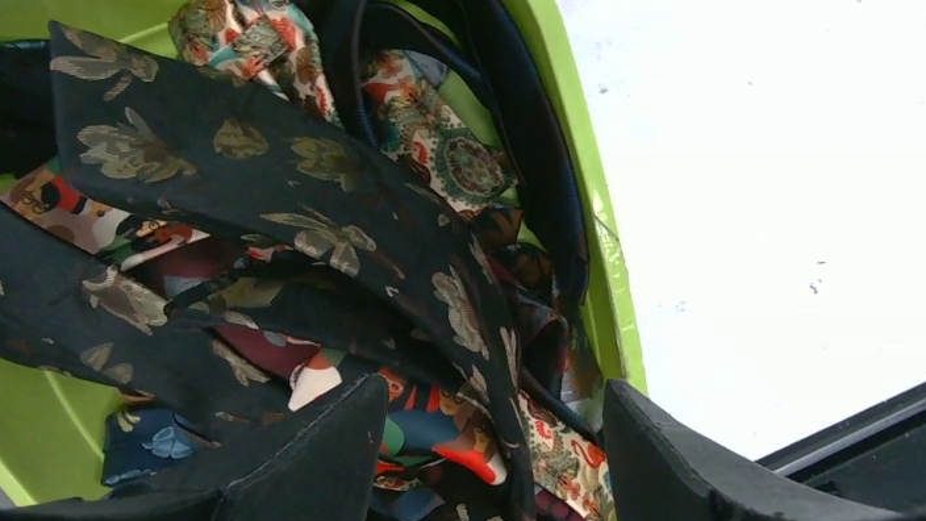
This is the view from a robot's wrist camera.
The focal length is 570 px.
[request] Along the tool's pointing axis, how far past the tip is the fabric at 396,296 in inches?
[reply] 0.9 inches
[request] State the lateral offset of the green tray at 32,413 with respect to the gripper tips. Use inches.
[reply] Left: 8.5 inches
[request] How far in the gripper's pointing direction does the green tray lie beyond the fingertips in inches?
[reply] 1.8 inches
